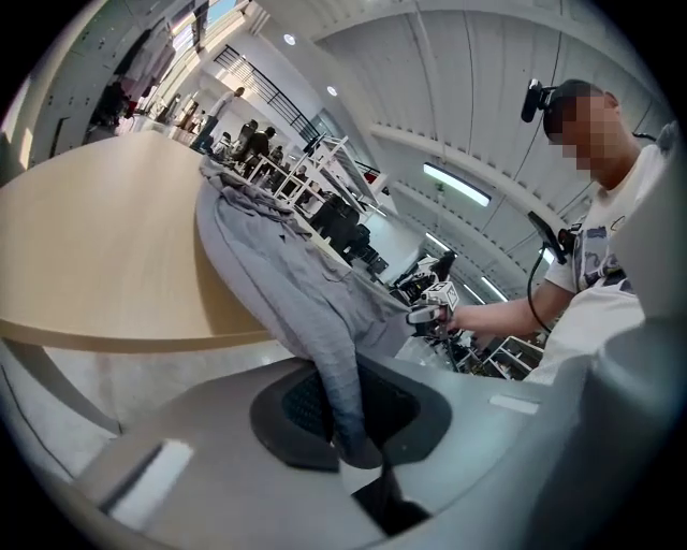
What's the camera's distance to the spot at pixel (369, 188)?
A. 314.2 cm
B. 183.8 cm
A.

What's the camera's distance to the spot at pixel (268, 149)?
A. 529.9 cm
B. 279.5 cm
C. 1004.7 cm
B.

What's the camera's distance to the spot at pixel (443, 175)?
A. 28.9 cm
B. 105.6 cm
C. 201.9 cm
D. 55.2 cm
C.

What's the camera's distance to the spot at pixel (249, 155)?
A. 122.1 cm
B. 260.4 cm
B.

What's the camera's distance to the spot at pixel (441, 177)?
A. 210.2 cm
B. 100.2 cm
A.

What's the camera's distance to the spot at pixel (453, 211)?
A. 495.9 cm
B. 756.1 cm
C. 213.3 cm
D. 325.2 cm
D.

